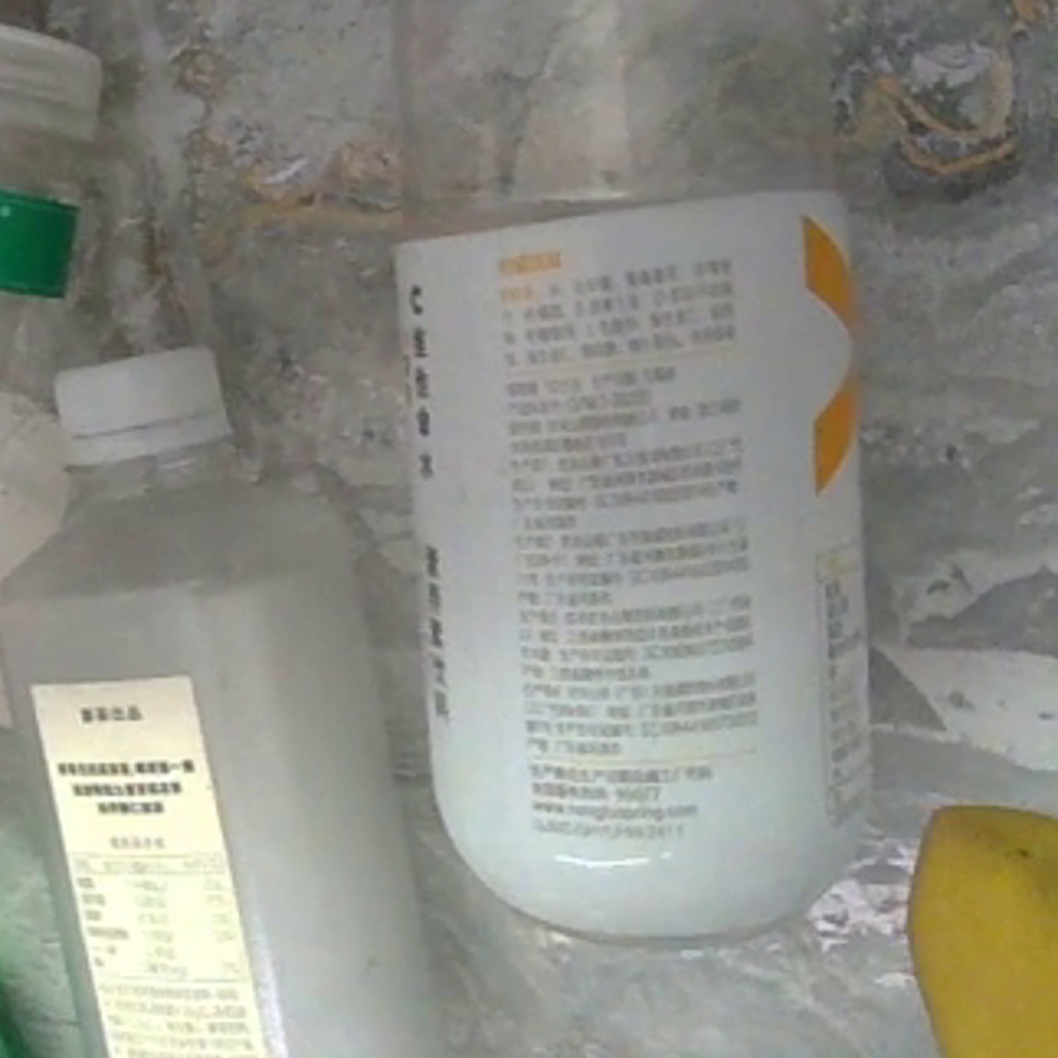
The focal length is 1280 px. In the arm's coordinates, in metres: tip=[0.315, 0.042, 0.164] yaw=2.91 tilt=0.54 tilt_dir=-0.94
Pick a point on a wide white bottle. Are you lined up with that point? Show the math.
Wide white bottle: pixel (630, 492)
Where the gripper would land: (626, 603)
Gap right in the picture ≈ 0.000 m
Gap up in the picture ≈ 0.016 m
Picture right, in the arm's axes = (cos(yaw), sin(yaw)) = (cos(2.91), sin(2.91)) = (-0.973, 0.230)
Picture up, in the arm's axes = (-sin(yaw), cos(yaw)) = (-0.230, -0.973)
Move = gap right × picture right + gap up × picture up = 0.000 × (-0.973, 0.230) + 0.016 × (-0.230, -0.973) = (-0.004, -0.016) m
New position = tip + move = (0.315, 0.042) + (-0.004, -0.016) = (0.311, 0.026) m
Distance to move = √((-0.004)² + (-0.016)²) = 0.016 m
Lined up (within 0.02 m)? 0.016 < 0.02, so yes
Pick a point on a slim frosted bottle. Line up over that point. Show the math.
Slim frosted bottle: pixel (204, 787)
Where the gripper would land: (626, 603)
Gap right in the picture ≈ -0.073 m
Gap up in the picture ≈ -0.040 m
Picture right, in the arm's axes = (cos(yaw), sin(yaw)) = (cos(2.91), sin(2.91)) = (-0.973, 0.230)
Picture up, in the arm's axes = (-sin(yaw), cos(yaw)) = (-0.230, -0.973)
Move = gap right × picture right + gap up × picture up = -0.073 × (-0.973, 0.230) + (-0.040) × (-0.230, -0.973) = (0.080, 0.022) m
New position = tip + move = (0.315, 0.042) + (0.080, 0.022) = (0.395, 0.064) m
Distance to move = √(0.080² + 0.022²) = 0.083 m
Lined up before moving (within 0.02 m)? 0.083 ≥ 0.02, so no
